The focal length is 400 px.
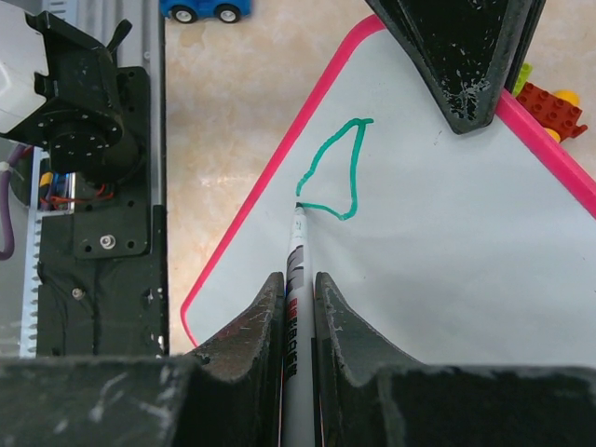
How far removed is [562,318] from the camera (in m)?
0.12

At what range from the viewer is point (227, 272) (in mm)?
256

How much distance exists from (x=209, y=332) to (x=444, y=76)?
25.0 centimetres

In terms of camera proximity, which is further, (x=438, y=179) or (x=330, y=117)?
(x=330, y=117)

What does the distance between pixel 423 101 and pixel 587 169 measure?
1.169ft

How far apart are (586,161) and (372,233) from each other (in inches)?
13.64

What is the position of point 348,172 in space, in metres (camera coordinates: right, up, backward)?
(0.021, 0.021, -0.167)

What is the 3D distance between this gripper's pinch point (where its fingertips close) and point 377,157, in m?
0.06

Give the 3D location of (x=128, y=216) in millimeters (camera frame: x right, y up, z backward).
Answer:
(-160, 7, -387)

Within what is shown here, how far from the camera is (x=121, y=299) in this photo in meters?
0.38

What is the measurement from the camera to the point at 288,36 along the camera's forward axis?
43.9 cm

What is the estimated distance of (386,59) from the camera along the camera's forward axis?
5.42 inches

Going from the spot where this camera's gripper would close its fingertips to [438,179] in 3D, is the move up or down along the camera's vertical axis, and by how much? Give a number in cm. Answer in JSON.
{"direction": "up", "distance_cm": 3.7}

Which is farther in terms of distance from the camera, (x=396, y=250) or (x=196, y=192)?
(x=196, y=192)

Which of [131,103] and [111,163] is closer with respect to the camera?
[111,163]

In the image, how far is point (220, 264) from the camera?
0.26 metres

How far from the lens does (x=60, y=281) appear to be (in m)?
0.38

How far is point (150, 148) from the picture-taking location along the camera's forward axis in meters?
0.41

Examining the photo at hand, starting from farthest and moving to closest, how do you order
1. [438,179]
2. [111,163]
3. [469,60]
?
[111,163], [438,179], [469,60]

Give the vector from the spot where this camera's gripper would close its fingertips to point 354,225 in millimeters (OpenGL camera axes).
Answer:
(22, 21, -27)

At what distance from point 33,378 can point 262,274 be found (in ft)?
0.66

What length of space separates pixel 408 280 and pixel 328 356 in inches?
4.02

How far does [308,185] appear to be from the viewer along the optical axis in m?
0.18

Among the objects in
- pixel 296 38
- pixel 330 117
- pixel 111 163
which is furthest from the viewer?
pixel 296 38

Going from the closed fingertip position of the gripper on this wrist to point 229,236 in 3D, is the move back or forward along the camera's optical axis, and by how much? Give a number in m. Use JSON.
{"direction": "forward", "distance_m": 0.092}

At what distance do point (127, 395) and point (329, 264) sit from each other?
0.16m

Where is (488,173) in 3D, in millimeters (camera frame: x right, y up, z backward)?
(61, 16, -127)
